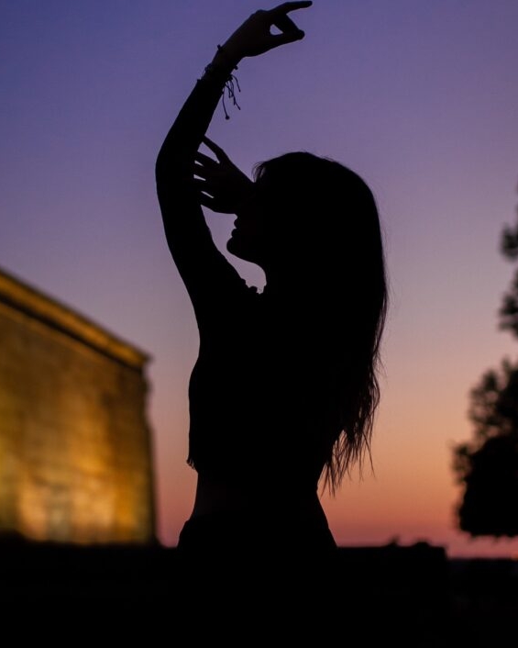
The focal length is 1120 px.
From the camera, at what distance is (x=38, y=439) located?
1029 inches

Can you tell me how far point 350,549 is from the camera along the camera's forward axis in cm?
1079

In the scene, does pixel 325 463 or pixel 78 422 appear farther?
pixel 78 422

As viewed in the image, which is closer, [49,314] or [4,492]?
[4,492]

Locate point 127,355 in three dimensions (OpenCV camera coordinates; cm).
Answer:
(-396, 95, 3380)

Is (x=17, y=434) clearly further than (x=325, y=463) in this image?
Yes

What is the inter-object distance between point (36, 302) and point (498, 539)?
18968 mm

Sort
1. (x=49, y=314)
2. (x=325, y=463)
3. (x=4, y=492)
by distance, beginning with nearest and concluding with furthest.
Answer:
(x=325, y=463)
(x=4, y=492)
(x=49, y=314)

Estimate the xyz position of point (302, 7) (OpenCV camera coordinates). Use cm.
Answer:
(9, -66, 231)

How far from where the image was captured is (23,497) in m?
24.5

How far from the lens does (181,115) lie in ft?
6.69

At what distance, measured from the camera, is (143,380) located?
3524 cm

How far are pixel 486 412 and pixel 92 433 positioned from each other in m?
12.2

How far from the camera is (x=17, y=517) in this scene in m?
23.9

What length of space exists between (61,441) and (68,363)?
235cm

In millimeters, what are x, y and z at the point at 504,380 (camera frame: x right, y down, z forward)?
(7238, 1657, 32902)

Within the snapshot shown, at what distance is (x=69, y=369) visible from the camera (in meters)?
29.1

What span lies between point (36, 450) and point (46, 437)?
84cm

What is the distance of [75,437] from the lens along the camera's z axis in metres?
28.9

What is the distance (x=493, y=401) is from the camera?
111 feet

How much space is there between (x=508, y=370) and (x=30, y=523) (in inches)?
584

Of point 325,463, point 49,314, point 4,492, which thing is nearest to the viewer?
point 325,463

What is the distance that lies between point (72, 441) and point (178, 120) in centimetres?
2716
